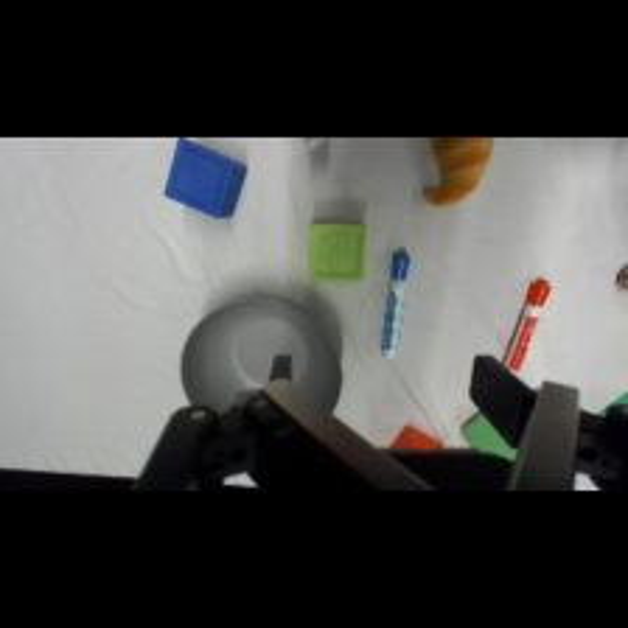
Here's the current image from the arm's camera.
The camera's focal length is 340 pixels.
Which way should the camera turn, right or left, for the striped plush toy to leave the frame before whatever is at the centre of the current view does? left
If pixels are streamed from the bottom row upward, does the blue pen at <393, 321> arrive before the blue block at <203, 180>? yes
Leave the rightmost of the two items and take the other. Which one gets taken, the red pen at <539, 290> or the blue pen at <393, 321>? the blue pen
For someone being photographed and looking back at this camera, is the striped plush toy on their left or right? left
If the robot must leave behind whichever item appears nearer the top of the photo, which of the red pen at <539, 290> or the blue block at <203, 180> does it take? the red pen
